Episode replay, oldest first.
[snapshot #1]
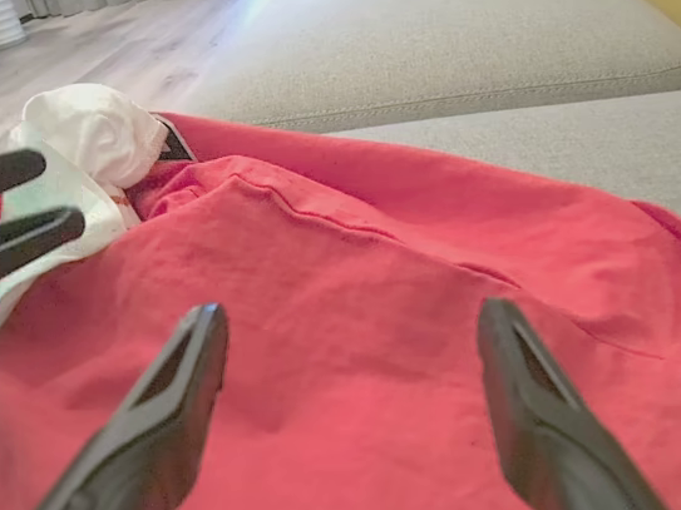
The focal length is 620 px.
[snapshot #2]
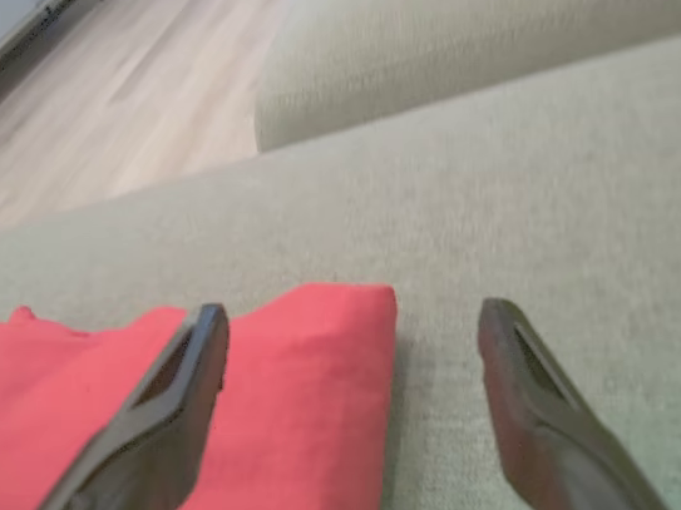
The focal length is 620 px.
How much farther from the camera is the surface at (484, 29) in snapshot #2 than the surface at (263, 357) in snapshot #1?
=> 217 mm
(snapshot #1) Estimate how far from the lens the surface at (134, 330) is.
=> 210 mm
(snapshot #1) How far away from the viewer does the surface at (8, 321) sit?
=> 222 mm
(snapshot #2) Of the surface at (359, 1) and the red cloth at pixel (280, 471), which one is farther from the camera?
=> the surface at (359, 1)
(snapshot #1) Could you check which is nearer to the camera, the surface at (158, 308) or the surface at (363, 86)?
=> the surface at (158, 308)
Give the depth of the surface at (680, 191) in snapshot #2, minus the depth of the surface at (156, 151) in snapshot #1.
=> -64 mm
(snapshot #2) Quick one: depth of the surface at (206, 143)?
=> 1293 mm
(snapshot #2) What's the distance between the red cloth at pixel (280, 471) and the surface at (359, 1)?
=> 432 mm
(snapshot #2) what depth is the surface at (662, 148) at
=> 213 mm
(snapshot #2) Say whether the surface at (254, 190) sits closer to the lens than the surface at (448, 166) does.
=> nope
